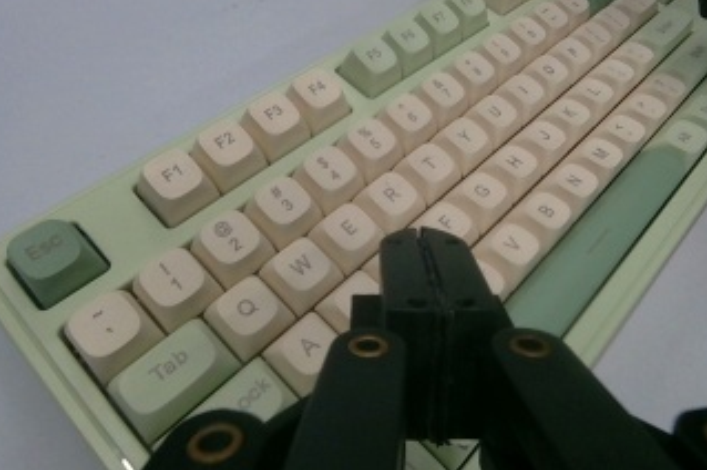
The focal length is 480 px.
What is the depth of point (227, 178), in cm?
14.7
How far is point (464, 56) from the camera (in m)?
0.185
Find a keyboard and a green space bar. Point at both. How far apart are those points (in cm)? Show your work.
Keyboard: pixel (533, 123), depth ≈ 18.0 cm
Green space bar: pixel (552, 298), depth ≈ 14.0 cm
Difference across the image ≈ 6.1 cm
Depth difference = 18.0 - 14.0 = 4.0 cm
Distance = √(difference across the image² + depth difference²) = √(6.1² + 4.0²) = 7.3 cm
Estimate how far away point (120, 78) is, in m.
0.213
